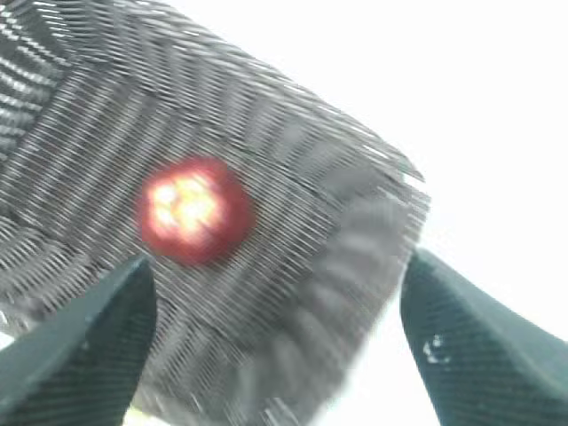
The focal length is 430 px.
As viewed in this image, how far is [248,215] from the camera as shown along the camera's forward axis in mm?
284

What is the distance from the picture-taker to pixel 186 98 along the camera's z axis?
27.8 centimetres

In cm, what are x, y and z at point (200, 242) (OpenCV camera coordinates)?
(-5.3, 2.8, 26.9)

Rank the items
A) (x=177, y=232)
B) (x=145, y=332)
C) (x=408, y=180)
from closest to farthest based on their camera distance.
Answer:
(x=145, y=332) < (x=408, y=180) < (x=177, y=232)

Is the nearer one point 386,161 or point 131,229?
point 386,161

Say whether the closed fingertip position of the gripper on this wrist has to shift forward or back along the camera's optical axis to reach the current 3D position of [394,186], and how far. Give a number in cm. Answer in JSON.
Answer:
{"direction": "forward", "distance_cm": 9.6}

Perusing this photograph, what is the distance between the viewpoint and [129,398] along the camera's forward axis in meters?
0.102

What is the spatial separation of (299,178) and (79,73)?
16.2 centimetres

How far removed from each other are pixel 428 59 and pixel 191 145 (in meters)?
0.168

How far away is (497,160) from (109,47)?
0.257 metres

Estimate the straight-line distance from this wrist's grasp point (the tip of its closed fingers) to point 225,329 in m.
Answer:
0.181

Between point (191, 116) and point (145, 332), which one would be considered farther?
point (191, 116)

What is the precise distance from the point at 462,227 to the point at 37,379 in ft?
0.883

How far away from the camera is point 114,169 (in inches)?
11.48

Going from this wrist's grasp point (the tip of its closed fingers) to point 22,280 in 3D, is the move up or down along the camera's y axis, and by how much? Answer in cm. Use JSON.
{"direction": "down", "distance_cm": 2.3}

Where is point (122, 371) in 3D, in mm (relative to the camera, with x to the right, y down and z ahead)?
(-36, 38, 97)

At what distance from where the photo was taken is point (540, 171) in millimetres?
285

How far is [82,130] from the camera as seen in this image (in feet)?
0.956

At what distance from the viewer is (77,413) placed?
7.4 cm

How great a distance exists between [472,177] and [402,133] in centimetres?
5.3

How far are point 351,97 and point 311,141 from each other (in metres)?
0.072

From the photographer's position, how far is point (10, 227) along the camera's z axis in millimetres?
288

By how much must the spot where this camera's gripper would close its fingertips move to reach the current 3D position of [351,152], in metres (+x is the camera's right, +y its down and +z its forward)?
(0.034, -0.048, 0.099)

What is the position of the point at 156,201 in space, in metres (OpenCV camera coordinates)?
(-0.081, 0.003, 0.272)

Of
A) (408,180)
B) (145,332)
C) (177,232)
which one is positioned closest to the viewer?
(145,332)

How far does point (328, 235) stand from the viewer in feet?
0.942

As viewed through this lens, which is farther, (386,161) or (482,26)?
(482,26)
